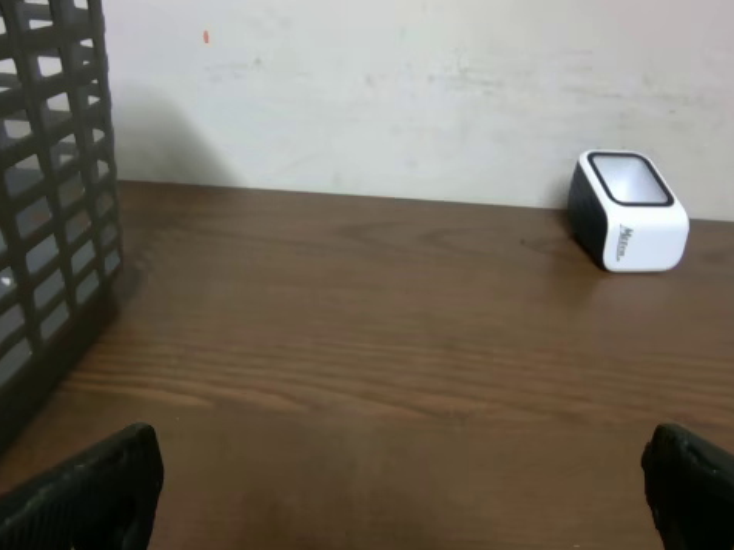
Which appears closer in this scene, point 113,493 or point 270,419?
point 113,493

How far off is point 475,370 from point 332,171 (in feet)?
1.13

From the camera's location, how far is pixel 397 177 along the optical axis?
61.1cm

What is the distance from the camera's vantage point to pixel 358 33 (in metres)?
0.53

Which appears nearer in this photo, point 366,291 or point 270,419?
point 270,419

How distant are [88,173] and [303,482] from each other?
22.9 centimetres

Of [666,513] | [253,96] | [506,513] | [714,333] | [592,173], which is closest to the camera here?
[666,513]

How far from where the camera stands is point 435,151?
0.59 m

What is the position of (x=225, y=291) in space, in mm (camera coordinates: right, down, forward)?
(-120, 14, 436)

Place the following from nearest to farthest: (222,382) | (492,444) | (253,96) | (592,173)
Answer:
(492,444) → (222,382) → (592,173) → (253,96)

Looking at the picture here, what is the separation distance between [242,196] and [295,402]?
349 mm

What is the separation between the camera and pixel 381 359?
0.37 m

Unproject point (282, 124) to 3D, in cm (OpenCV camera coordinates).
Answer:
(-9.6, -17.5, 58.8)

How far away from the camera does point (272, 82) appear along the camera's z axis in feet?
1.85

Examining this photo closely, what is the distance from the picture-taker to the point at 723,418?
1.061 feet

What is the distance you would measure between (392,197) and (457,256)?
0.513 ft

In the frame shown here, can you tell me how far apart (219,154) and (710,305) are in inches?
21.67

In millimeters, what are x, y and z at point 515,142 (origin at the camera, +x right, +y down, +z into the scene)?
(175, -155, 576)

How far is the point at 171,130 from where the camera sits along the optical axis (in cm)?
60.3

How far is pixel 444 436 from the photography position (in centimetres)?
30.8

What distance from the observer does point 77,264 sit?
1.071ft

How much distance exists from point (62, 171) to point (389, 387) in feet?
0.78

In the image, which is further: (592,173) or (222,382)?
(592,173)
